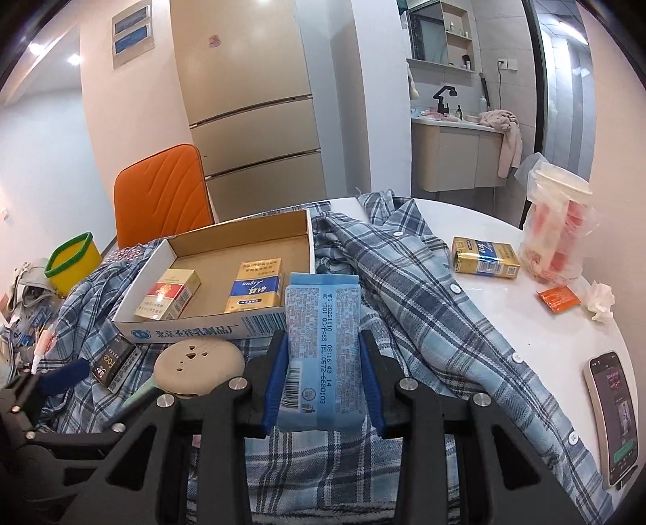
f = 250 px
(1) depth from camera for the spot at pixel (488, 205)
1) 80.3 centimetres
2) 362.4 centimetres
3) 170.6 centimetres
4) 769.9 centimetres
Solution: 3) 170.6 centimetres
(2) By how much does the camera's distance to the spot at pixel (221, 122) exceed its distance to the spot at pixel (206, 303)?
1) 52.8 centimetres
2) 80.1 centimetres
Solution: 1) 52.8 centimetres
(3) i need the depth for the spot at pixel (190, 347)
1) 19.6 centimetres
2) 9.7 centimetres
3) 13.8 centimetres
4) 27.9 centimetres
Solution: 1) 19.6 centimetres
